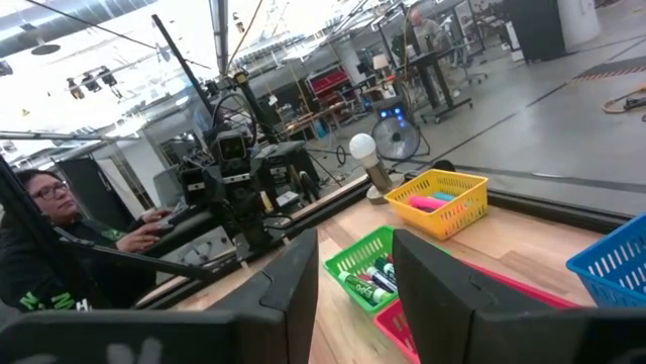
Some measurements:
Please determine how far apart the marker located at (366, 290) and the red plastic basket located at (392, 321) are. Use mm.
92 mm
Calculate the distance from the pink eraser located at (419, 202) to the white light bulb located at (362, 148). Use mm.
191 mm
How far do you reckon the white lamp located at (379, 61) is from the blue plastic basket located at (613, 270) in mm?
4535 mm
